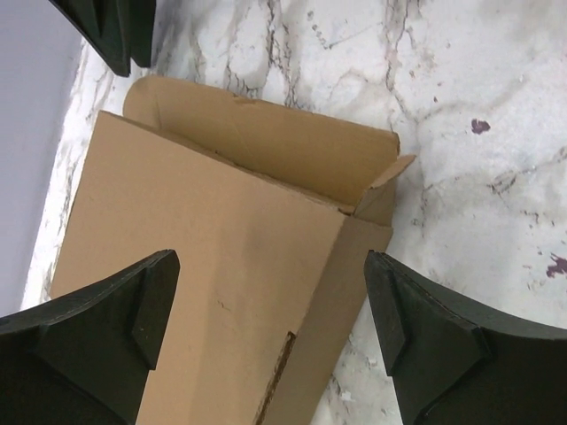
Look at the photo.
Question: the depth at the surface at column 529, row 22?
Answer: Around 6.9 in.

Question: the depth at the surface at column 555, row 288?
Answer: Around 6.2 in.

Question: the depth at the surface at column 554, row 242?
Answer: Around 6.3 in.

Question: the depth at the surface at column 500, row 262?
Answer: Around 6.7 in.

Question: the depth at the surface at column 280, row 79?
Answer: Around 10.7 in.

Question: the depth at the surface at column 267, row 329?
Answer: Around 6.7 in.

